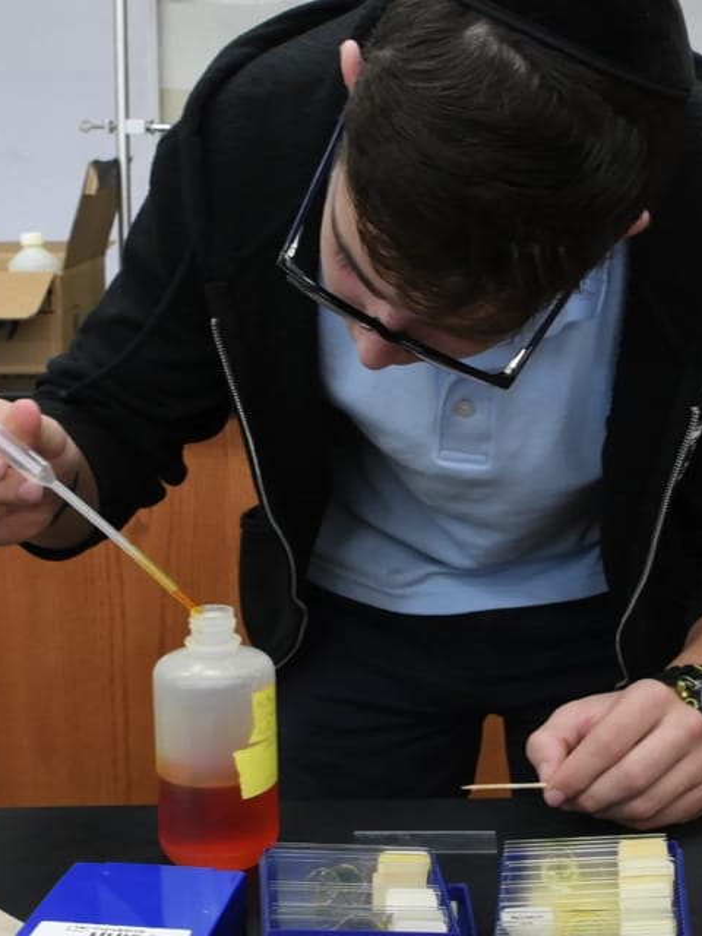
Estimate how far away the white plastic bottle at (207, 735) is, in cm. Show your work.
Opposite edges: (210, 603), (220, 869)
Physical size ~ 15.7 cm
Size in pixels = sqrt((220 - 210)**2 + (869 - 603)**2) = 266 px
Focal length ~ 1500 px
Distance from the camera = focal length * physical size / size in pixels = 1500 * 15.7 / 266 = 88.5 cm
